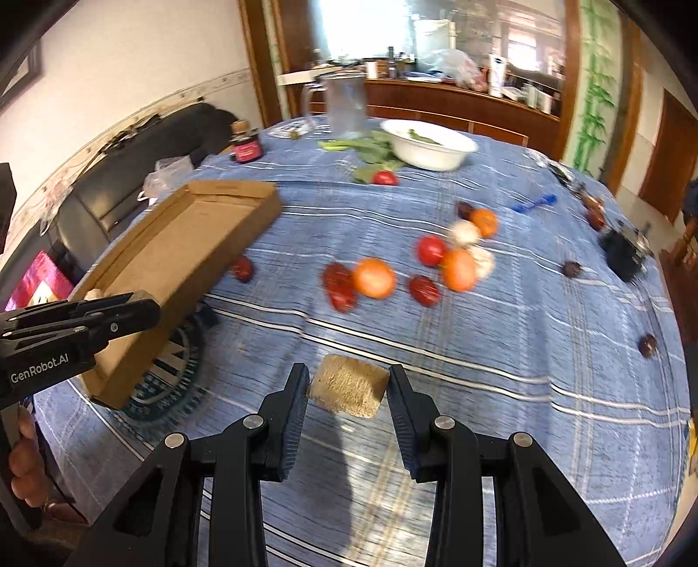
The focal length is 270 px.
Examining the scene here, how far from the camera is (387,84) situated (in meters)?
0.74

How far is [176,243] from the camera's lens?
30.8 cm

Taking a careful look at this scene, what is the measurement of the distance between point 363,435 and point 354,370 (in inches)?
3.06

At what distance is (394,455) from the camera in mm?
146

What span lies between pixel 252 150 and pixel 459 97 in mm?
718

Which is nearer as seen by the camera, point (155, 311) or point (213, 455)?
point (213, 455)

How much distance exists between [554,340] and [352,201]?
0.898ft

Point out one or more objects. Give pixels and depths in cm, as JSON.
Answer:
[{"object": "blue pen", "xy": [542, 202], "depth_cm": 30.4}, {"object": "tray", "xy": [196, 231], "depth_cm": 31.8}, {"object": "tan squarish chunk", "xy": [349, 390], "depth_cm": 10.0}, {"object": "tomato", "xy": [431, 250], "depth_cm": 22.6}]

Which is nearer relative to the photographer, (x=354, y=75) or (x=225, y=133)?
(x=354, y=75)

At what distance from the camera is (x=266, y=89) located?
1.13m

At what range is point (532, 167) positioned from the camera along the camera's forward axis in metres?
0.38

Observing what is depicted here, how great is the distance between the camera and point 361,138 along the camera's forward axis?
0.43 metres

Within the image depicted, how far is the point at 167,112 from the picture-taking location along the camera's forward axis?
0.89 m

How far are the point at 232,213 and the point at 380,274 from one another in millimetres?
242

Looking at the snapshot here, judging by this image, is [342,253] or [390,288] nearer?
[390,288]

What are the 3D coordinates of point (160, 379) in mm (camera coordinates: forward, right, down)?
(189, -163, 69)

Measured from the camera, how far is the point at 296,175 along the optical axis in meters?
0.36

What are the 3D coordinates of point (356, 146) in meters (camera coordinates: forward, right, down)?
(0.415, 0.021, -0.272)
